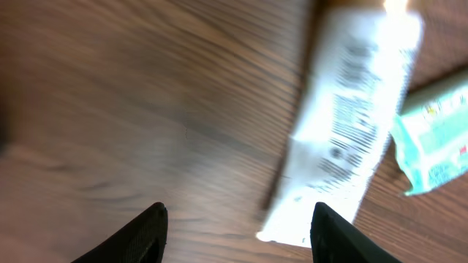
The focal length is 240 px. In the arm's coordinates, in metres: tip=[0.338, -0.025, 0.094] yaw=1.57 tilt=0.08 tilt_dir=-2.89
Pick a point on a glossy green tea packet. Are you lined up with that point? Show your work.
Glossy green tea packet: pixel (429, 131)
Spot straight below the gripper: (236, 127)
Gap right in the picture ≈ 0.129 m
Gap up in the picture ≈ 0.011 m
Picture right, in the arm's axes = (cos(yaw), sin(yaw)) = (cos(1.57), sin(1.57)) = (0.001, 1.000)
Picture up, in the arm's axes = (-sin(yaw), cos(yaw)) = (-1.000, 0.001)
Move = gap right × picture right + gap up × picture up = 0.129 × (0.001, 1.000) + 0.011 × (-1.000, 0.001) = (-0.011, 0.129) m
Goal = tip + move = (0.338, -0.025) + (-0.011, 0.129) = (0.327, 0.104) m
Length of the move = √((-0.011)² + 0.129²) = 0.129 m
Lined up (within 0.02 m)? 0.129 ≥ 0.02, so no
